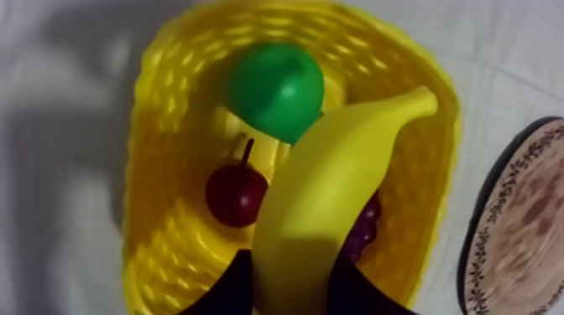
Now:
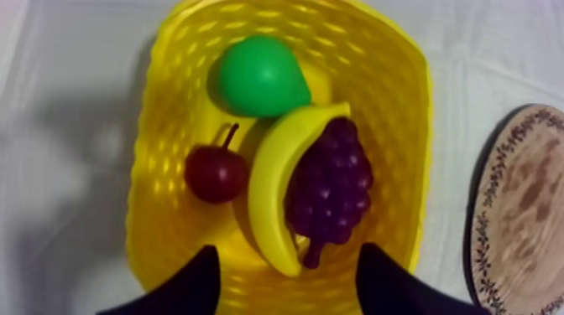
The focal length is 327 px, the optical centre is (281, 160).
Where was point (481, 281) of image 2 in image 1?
[471, 291]
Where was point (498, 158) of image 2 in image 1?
[510, 175]
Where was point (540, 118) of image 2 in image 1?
[559, 134]
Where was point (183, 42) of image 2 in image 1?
[175, 59]
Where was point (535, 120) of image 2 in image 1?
[555, 135]
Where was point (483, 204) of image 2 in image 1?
[487, 221]
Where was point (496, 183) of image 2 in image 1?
[503, 200]
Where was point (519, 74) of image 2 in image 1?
[547, 83]
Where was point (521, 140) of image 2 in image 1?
[537, 156]
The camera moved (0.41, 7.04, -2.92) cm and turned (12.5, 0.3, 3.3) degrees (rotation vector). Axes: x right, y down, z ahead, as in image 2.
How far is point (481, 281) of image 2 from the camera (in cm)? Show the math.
Same point in image 1: (471, 291)
Lens distortion: too large to triangulate
Estimated depth ≈ 31.5 cm
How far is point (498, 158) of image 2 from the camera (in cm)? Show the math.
Same point in image 1: (510, 175)
Lens distortion: too large to triangulate
Estimated depth ≈ 33.5 cm
